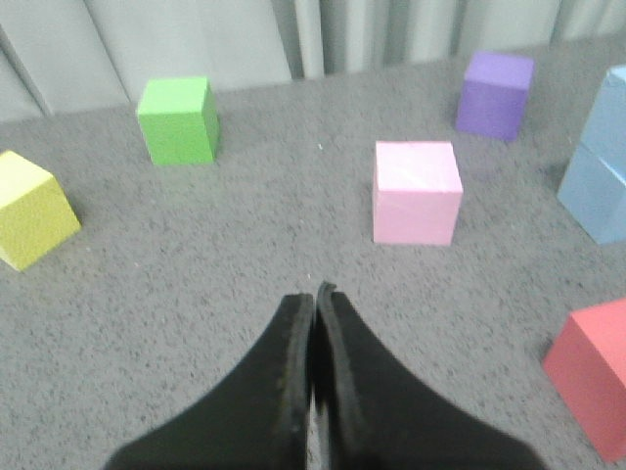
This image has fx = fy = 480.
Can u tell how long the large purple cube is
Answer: 3.2 inches
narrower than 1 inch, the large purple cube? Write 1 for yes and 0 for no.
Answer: 0
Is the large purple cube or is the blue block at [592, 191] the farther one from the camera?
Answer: The large purple cube
